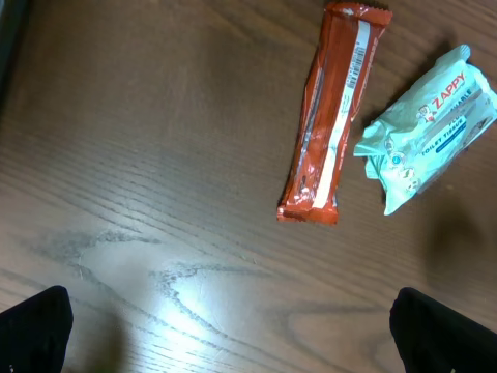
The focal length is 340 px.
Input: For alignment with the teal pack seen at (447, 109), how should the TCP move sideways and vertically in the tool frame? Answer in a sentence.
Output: In the plane perpendicular to the gripper's axis, the tool must move to align with the teal pack by 16.5 centimeters right and 1.4 centimeters up.
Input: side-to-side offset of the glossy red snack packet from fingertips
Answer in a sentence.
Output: Taken left-right from the claw, the glossy red snack packet is located 9.5 centimeters right.
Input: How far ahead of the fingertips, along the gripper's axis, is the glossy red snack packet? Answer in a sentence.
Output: Only counting the approach direction, the glossy red snack packet is forward of the fingertip plane by 21.2 centimeters.
